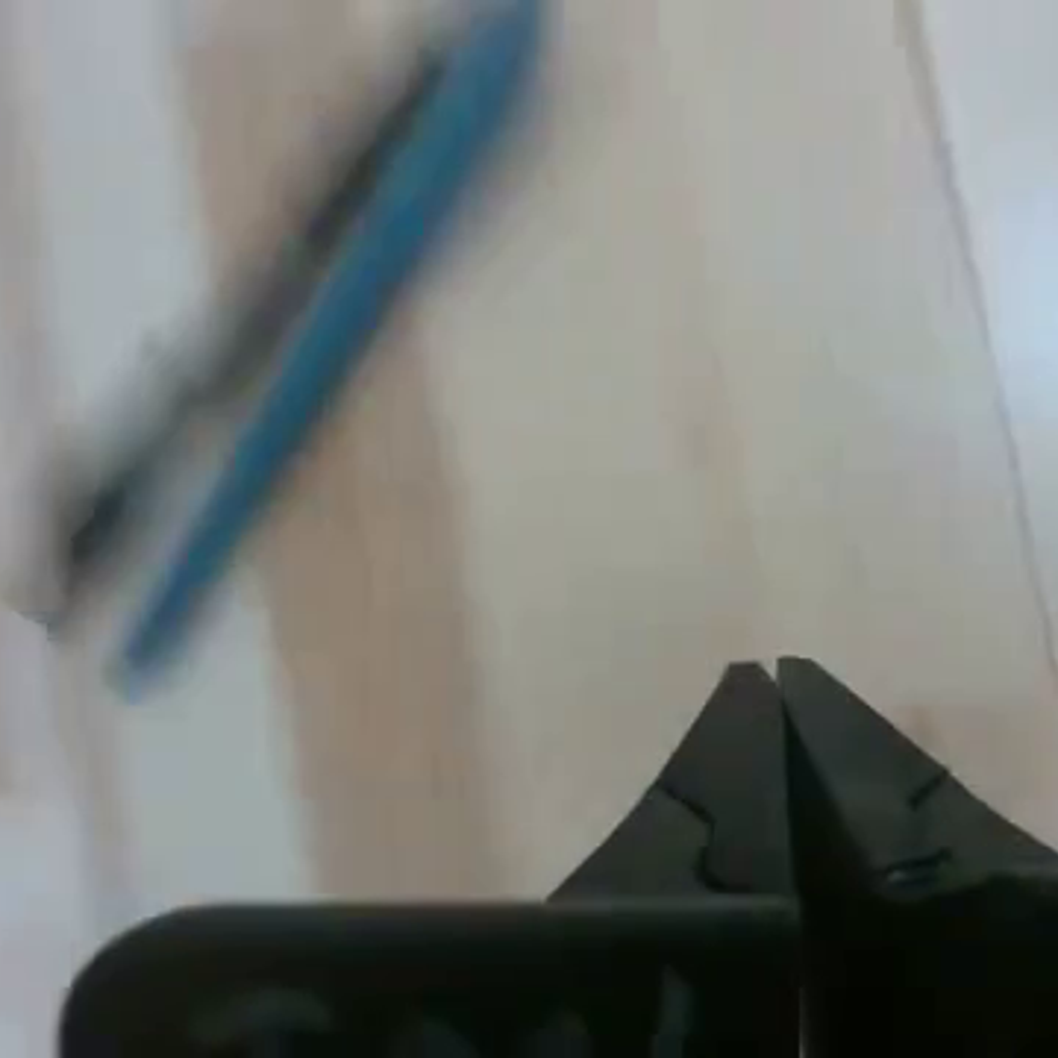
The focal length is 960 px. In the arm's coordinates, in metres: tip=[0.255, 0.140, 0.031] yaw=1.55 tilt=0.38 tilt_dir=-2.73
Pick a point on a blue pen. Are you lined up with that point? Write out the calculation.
Blue pen: pixel (439, 157)
Going straight down, the gripper lands at: (777, 640)
Error right in the image ≈ -0.060 m
Error up in the image ≈ 0.084 m
Image right, in the arm's axes = (cos(yaw), sin(yaw)) = (cos(1.55), sin(1.55)) = (0.021, 1.000)
Image up, in the arm's axes = (-sin(yaw), cos(yaw)) = (-1.000, 0.021)
Move = error right × image right + error up × image up = -0.060 × (0.021, 1.000) + 0.084 × (-1.000, 0.021) = (-0.085, -0.058) m
New position = tip + move = (0.255, 0.140) + (-0.085, -0.058) = (0.170, 0.082) m
Length of the move = √((-0.085)² + (-0.058)²) = 0.103 m
Lined up (within 0.02 m)? 0.103 ≥ 0.02, so no
